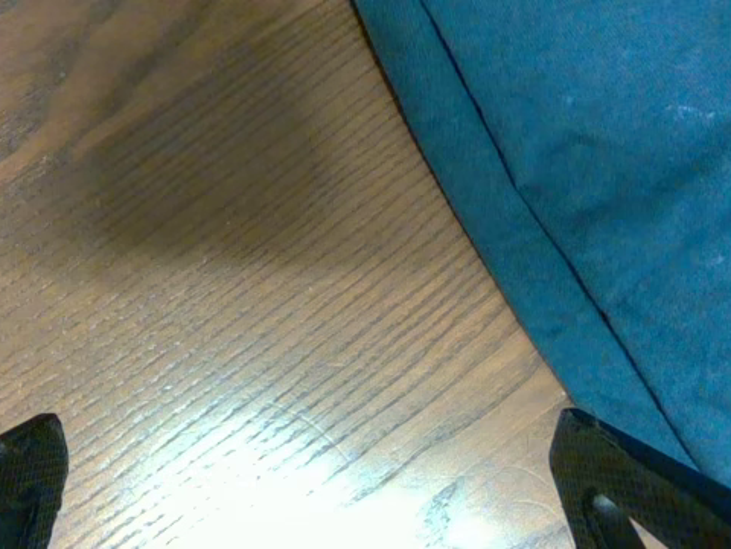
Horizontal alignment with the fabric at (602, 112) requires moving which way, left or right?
Right!
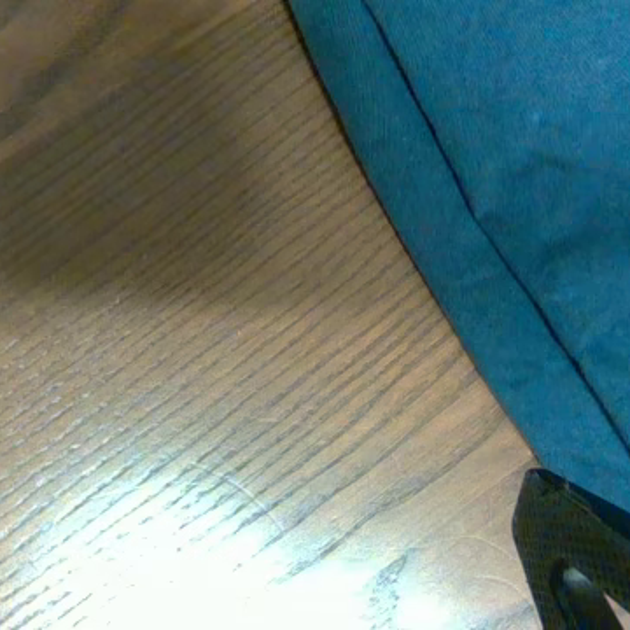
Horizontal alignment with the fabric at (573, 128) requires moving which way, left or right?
Right!
